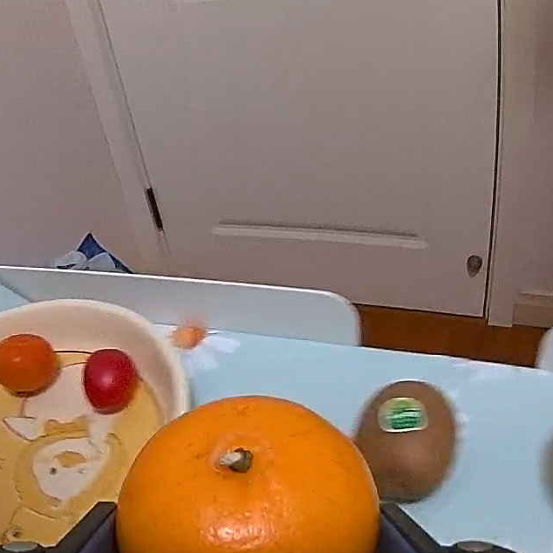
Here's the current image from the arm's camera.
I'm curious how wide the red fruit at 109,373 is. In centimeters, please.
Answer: 3.1 centimeters
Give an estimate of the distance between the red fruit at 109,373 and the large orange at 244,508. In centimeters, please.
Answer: 25.2 centimeters
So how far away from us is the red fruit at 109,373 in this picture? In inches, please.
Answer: 14.0 inches
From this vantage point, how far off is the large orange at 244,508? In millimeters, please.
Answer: 114 millimeters
